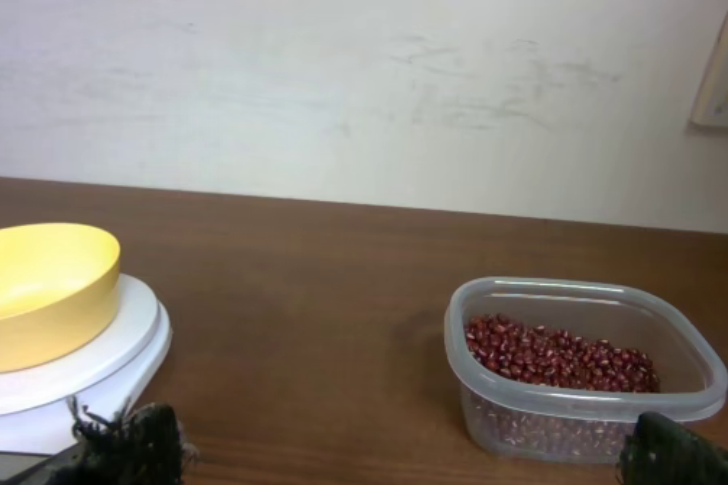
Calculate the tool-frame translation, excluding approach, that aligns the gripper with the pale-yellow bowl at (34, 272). It's 268 mm to the left and 75 mm down in the gripper's frame.
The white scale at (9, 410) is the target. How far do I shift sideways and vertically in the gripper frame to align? Aligning the claw with the white scale at (9, 410) in the gripper's own frame takes 225 mm to the left and 115 mm down.
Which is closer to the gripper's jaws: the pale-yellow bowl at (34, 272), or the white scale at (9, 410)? The white scale is the nearer one.
